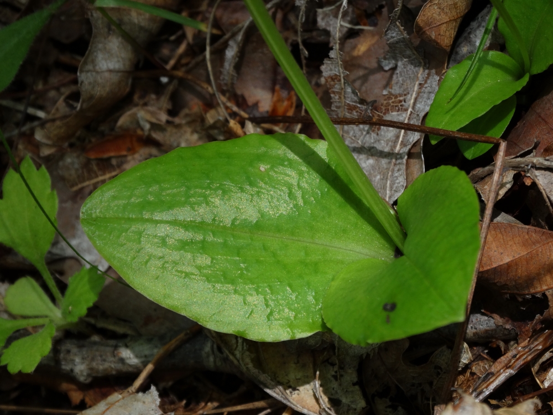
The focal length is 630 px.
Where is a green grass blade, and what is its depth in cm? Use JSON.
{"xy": [478, 50], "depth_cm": 15.9}
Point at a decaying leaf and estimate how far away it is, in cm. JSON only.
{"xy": [394, 107], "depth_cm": 18.4}
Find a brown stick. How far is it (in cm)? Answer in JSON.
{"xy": [482, 243], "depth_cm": 14.4}
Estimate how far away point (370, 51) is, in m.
0.20
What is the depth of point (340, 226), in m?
0.15
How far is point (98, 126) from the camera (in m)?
0.23
